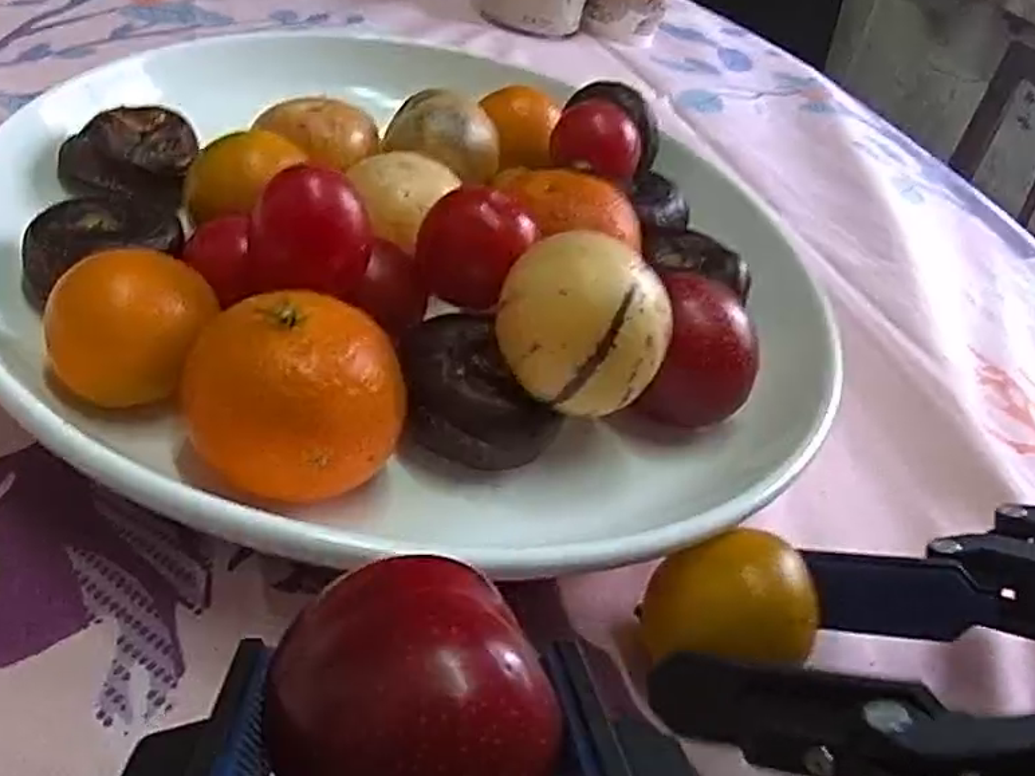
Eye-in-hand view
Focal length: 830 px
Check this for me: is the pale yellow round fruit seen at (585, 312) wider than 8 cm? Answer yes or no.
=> No.
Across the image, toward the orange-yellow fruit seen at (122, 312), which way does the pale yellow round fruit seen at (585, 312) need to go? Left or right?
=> left
